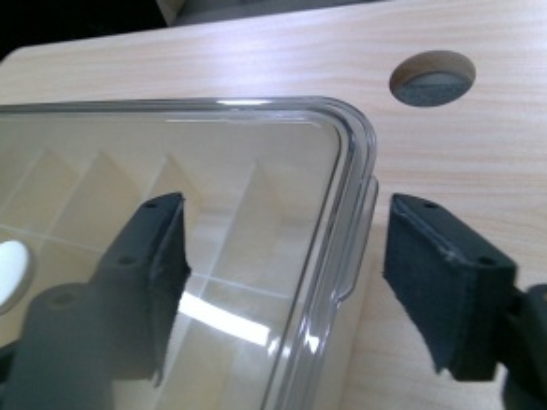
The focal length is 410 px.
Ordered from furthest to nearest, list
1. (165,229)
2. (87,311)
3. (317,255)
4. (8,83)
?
(8,83) > (317,255) > (165,229) > (87,311)

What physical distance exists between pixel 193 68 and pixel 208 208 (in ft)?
0.54

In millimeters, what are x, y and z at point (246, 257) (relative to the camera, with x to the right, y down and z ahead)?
(-13, 25, 194)

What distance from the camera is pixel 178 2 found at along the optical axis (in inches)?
67.27

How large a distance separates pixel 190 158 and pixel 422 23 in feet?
0.62

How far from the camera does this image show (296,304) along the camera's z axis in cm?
12.4

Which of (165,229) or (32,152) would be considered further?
(32,152)

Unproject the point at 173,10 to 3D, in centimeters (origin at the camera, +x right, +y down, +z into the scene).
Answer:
(-42.7, -82.7, 168.7)

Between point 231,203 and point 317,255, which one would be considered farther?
point 231,203

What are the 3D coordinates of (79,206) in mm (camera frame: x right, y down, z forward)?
(-115, 1, 235)

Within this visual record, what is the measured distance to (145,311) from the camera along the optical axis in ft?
0.22

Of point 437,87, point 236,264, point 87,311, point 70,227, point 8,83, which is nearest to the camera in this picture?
point 87,311

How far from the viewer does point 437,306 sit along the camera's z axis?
8.2 centimetres

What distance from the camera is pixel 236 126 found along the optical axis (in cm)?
18.3

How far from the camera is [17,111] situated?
25.3 cm

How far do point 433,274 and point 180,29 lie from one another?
384 millimetres

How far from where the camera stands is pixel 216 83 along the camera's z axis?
0.33 meters

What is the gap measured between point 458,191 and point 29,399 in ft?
0.68

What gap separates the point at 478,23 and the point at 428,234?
242 mm

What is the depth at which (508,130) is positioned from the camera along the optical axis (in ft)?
0.72

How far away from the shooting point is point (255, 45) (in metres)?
0.34

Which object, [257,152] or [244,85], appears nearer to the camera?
[257,152]

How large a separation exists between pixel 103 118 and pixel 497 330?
20.8cm
